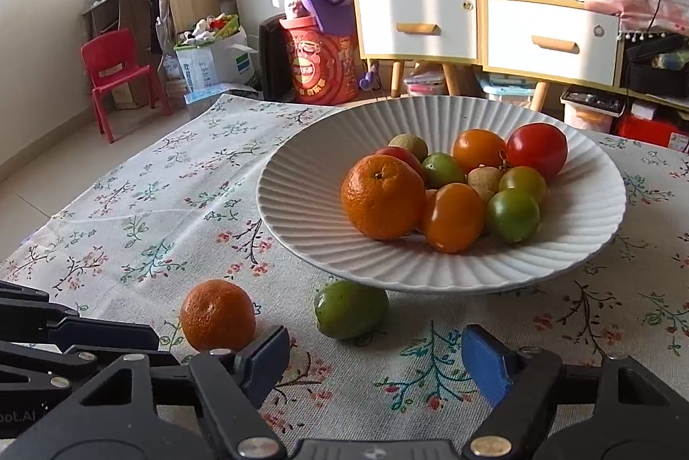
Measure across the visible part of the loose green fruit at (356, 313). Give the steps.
True size ≈ 3.1 cm
Edges: (313, 303), (383, 320)
Size in the image = √((383 - 313)² + (320 - 303)²) = 72 px
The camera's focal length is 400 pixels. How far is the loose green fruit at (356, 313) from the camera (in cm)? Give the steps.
Distance from the camera = focal length × true size / size in the image = 400 × 3.1 / 72 = 17.2 cm
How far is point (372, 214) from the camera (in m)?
0.180
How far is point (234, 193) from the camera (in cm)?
27.5
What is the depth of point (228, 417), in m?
0.063
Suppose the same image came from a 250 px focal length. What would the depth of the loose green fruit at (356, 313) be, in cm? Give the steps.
Distance from the camera = focal length × true size / size in the image = 250 × 3.1 / 72 = 10.8 cm
